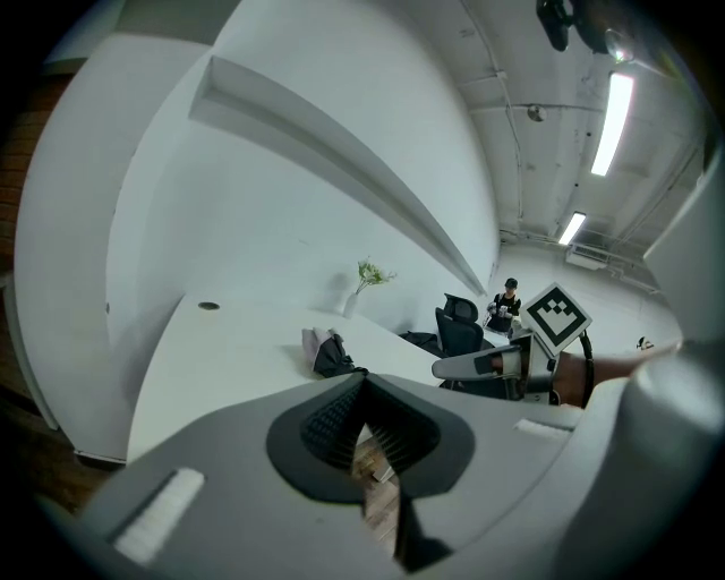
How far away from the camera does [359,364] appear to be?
1.419 ft

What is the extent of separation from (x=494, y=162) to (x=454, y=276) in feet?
6.319

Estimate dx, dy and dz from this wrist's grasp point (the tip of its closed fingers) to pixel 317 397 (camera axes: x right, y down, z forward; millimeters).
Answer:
(-31, 2, -32)

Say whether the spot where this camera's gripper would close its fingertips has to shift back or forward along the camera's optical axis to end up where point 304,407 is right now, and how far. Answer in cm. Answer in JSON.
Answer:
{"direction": "back", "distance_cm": 4.2}

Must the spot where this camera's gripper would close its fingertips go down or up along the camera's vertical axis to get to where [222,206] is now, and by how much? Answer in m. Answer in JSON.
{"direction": "up", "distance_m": 0.332}

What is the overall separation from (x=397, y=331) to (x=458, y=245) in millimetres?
973

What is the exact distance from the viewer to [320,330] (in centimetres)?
37.8

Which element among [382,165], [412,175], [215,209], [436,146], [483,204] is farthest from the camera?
[483,204]

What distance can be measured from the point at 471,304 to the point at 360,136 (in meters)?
1.138

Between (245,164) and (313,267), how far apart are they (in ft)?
1.613

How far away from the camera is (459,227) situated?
4.575 feet

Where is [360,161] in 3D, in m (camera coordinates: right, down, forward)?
(-0.005, -0.596, 0.690)

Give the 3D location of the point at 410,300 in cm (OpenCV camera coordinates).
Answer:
(40.4, 9.9, 138.4)

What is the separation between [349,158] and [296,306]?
73.1cm

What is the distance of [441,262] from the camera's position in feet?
5.336

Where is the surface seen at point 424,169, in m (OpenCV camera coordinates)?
(0.372, -0.714, 0.865)

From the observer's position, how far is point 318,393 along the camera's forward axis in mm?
82

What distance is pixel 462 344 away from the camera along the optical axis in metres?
1.110

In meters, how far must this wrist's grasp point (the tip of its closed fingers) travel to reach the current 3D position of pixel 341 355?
0.237

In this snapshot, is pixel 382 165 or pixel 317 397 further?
pixel 382 165

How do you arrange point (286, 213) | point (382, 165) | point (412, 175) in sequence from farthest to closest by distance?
point (412, 175) > point (382, 165) > point (286, 213)

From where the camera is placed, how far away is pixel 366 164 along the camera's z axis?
70.6 cm

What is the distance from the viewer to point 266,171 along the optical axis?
0.510 m

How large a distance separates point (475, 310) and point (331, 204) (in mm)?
1080

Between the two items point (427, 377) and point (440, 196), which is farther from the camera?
point (440, 196)

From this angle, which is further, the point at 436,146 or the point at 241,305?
the point at 436,146

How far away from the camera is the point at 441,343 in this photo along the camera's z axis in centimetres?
141.9
